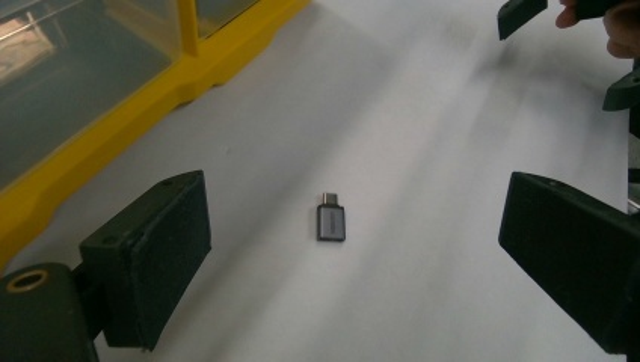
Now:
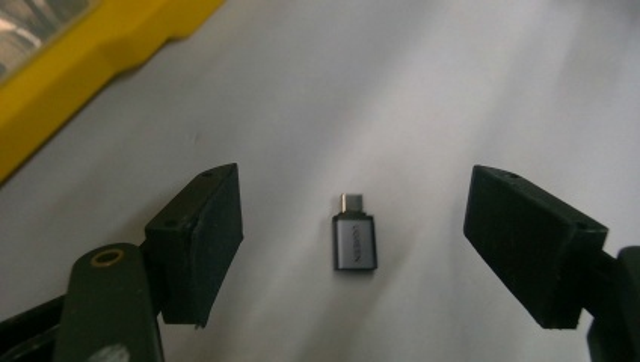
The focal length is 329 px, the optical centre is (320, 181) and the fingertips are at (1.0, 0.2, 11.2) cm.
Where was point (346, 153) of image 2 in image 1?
[328, 166]
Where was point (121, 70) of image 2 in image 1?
[181, 103]
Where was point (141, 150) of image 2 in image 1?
[188, 157]
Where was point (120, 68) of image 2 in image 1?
[181, 102]
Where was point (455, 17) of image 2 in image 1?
[405, 85]
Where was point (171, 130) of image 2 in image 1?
[210, 145]
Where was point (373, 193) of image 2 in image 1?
[345, 194]
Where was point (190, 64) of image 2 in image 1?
[225, 102]
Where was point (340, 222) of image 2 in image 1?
[322, 209]
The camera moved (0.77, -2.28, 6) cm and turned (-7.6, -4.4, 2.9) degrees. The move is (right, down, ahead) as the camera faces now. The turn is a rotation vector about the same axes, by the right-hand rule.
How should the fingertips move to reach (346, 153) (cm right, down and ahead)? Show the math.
In image 1: (328, 166)
Lens distortion: small
Corrected for the turn = (328, 166) rotated by (7.6, 4.4, -2.9) degrees = (352, 121)
Disparity in y = 121 − 153 = -32 px
Pixels from centre = 121 − 181 = -60 px
Depth = (focal length × move down − pixels from centre × move ahead) / disparity = (329 × (-2.28) − (-60) × 6) / (-32) = (-750.12 − (-360)) / (-32) = -390.12 / (-32) = 12.2 cm
Right of the camera = (x − centre x) × depth / focal length = (346 − 320) × 12.2 / 329 = 1.0 cm
Down from the camera = (y − centre y) × depth / focal length = (153 − 181) × 12.2 / 329 = -1.0 cm
Offset = (right, down, depth) − fingertips = (1.0, -1.0, 12.2) − (1.0, 0.2, 11.2) = (0.0, -1.2, 1.0) cm
If I closed now, would that point be between the fingertips? maybe
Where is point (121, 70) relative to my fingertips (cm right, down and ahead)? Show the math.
In image 1: (181, 103)
Lens distortion: small
Corrected for the turn = (181, 103) rotated by (7.6, 4.4, -2.9) degrees = (200, 65)
Disparity in x = 200 − 121 = 79 px
Pixels from centre = 200 − 320 = -120 px
Depth = (focal length × move right − pixels from centre × move ahead) / disparity = (329 × 0.77 − (-120) × 6) / 79 = (253.33 − (-720)) / 79 = 973.33 / 79 = 12.3 cm
Right of the camera = (x − centre x) × depth / focal length = (121 − 320) × 12.3 / 329 = -7.4 cm
Down from the camera = (y − centre y) × depth / focal length = (70 − 181) × 12.3 / 329 = -4.1 cm
Offset = (right, down, depth) − fingertips = (-7.4, -4.1, 12.3) − (1.0, 0.2, 11.2) = (-8.4, -4.3, 1.1) cm
If I closed now, would that point be between the fingertips? no
